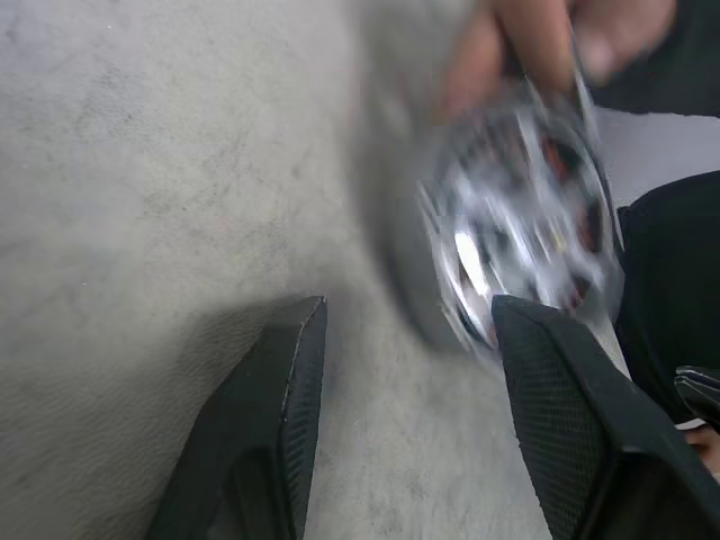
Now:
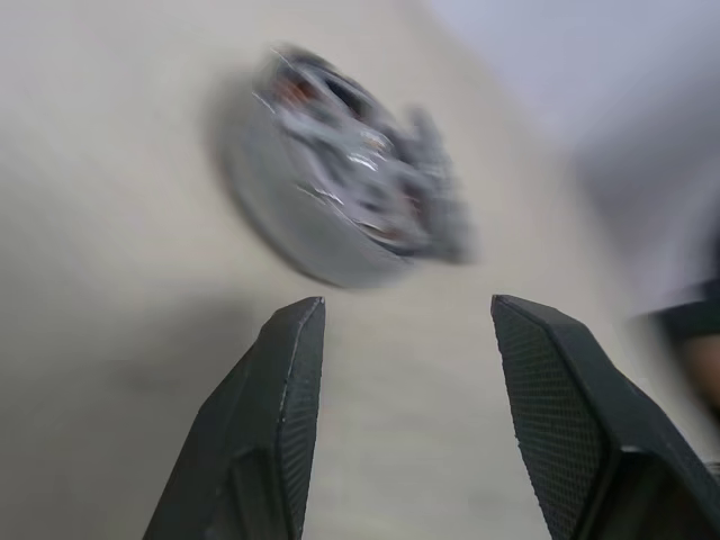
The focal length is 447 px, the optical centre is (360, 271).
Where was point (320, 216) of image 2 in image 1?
moved
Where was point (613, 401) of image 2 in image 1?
on the gripper
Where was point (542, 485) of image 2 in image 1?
on the gripper
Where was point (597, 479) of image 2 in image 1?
on the gripper
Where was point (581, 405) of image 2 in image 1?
on the gripper
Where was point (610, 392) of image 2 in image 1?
on the gripper
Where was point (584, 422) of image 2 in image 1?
on the gripper
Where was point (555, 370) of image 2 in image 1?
on the gripper
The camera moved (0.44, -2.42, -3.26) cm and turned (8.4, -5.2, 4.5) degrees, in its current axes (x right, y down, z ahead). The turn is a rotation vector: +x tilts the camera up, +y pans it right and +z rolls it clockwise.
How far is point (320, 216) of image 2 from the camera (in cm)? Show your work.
In image 1: it moved, so can't triangulate
Estimated depth ≈ 15.0 cm
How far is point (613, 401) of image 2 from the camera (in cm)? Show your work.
In image 1: it moves with the camera, so can't triangulate
Estimated depth ≈ 6.2 cm
